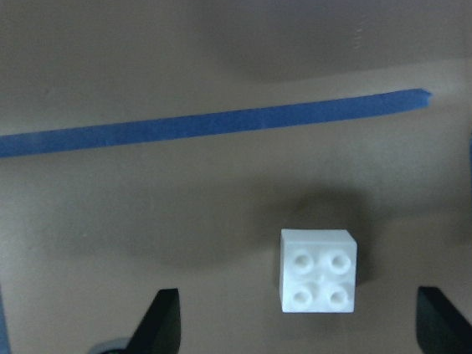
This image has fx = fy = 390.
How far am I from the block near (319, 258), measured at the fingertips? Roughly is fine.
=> About 2 centimetres straight-line.
